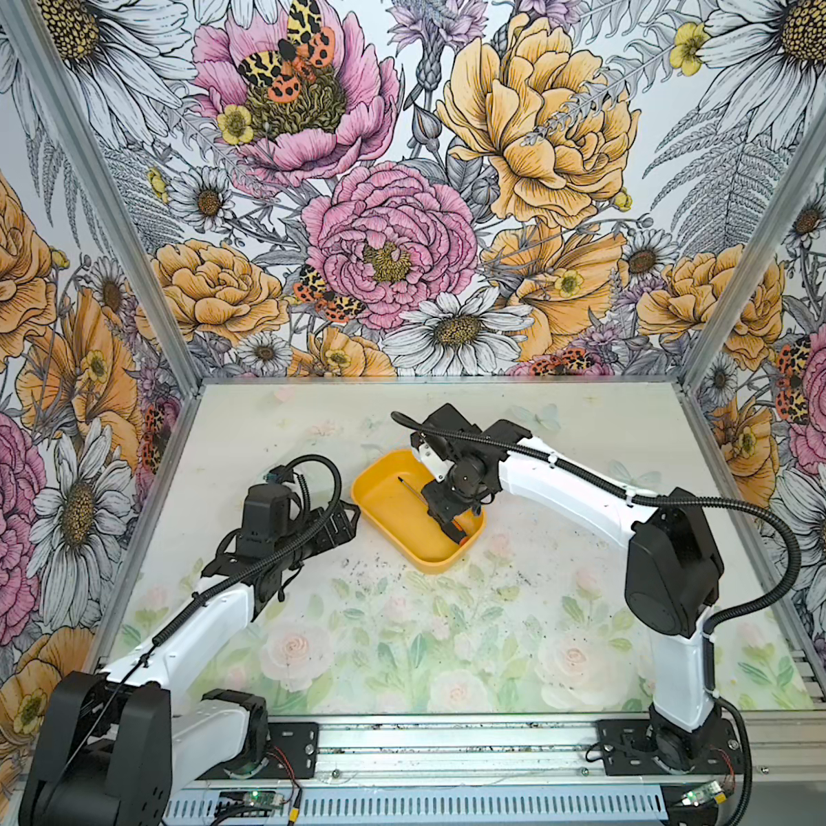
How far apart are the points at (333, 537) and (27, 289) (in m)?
0.567
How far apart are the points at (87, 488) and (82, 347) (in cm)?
23.8
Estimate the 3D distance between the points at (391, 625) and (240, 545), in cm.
32.1
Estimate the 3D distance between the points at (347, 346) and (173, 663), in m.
0.843
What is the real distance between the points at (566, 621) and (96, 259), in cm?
102.6
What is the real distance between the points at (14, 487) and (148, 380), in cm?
40.7
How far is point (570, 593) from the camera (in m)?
0.908
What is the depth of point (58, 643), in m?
0.818
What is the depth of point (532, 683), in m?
0.818
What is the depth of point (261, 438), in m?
1.124
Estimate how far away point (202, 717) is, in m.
0.586
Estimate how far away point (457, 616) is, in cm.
88.4
